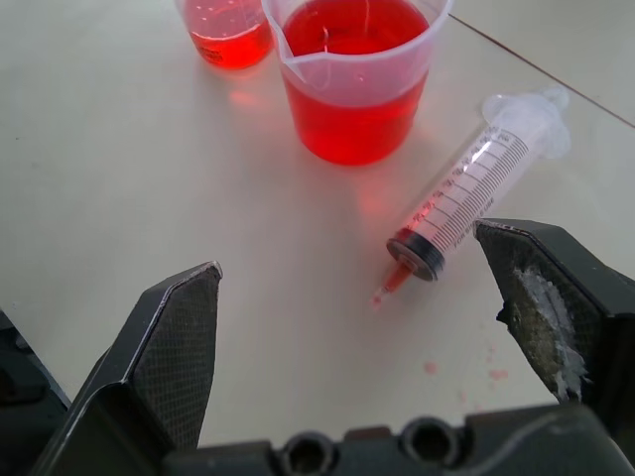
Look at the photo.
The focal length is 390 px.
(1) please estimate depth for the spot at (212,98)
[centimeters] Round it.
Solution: 29 centimeters.
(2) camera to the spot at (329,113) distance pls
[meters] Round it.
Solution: Its depth is about 0.22 meters.
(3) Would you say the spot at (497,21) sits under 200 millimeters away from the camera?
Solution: no
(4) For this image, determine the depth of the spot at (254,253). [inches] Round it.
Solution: Looks like 10 inches.
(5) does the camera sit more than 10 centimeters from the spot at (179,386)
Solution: no
